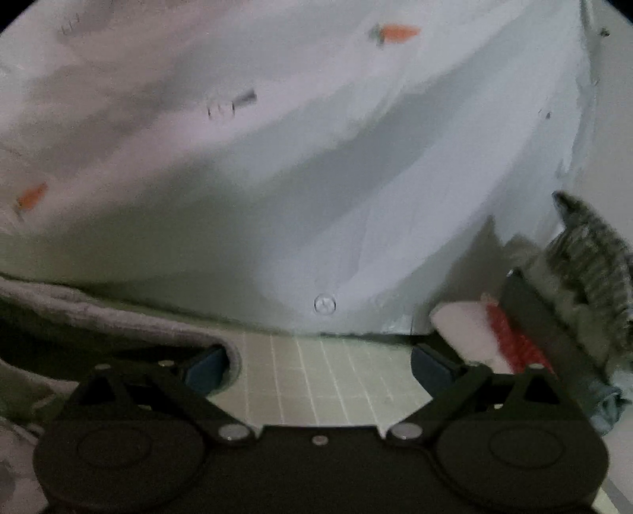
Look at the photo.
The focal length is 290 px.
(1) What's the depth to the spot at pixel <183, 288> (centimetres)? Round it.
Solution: ~36 cm
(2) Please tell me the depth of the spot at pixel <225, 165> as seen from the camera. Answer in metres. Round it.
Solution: ~0.28 m
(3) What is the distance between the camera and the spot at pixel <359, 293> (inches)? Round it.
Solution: ~17 in
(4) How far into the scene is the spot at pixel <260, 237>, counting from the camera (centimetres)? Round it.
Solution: ~35 cm
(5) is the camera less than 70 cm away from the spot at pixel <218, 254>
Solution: yes
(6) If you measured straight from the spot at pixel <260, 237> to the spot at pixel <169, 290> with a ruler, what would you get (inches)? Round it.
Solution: ~6 in
